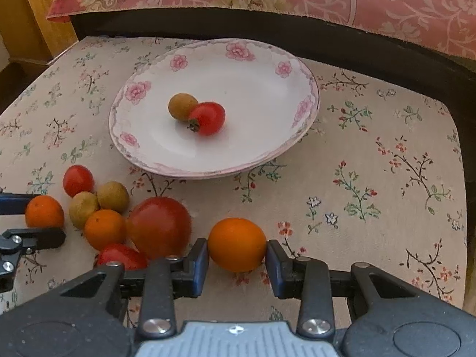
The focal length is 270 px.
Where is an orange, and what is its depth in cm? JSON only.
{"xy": [236, 242], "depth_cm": 13.2}
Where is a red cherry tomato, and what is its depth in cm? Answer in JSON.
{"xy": [208, 117], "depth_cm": 21.1}
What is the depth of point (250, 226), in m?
0.140
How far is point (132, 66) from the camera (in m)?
0.315
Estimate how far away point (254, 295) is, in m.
0.160
